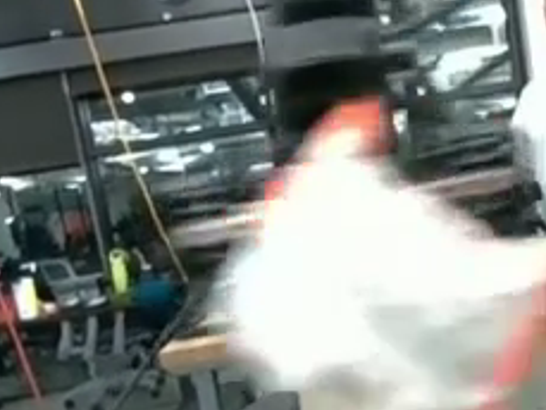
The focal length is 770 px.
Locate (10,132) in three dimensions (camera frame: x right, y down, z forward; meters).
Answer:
(-1.514, -0.409, 4.870)

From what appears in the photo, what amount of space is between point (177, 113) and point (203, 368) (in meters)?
2.802

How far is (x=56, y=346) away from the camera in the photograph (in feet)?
16.444

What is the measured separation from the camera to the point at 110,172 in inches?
191.07

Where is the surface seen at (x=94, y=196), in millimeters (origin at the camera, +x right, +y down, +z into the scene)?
(-1048, -35, 4857)

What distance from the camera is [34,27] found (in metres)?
4.838

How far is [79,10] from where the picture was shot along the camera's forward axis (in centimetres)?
482.5

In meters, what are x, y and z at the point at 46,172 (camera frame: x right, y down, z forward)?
(-1.317, -0.174, 4.860)

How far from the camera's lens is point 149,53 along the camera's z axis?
15.758 ft

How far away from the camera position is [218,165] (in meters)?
4.852

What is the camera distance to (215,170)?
15.919 ft

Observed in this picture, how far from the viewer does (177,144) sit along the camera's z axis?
4.857m

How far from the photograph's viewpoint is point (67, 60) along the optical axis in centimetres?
483.6
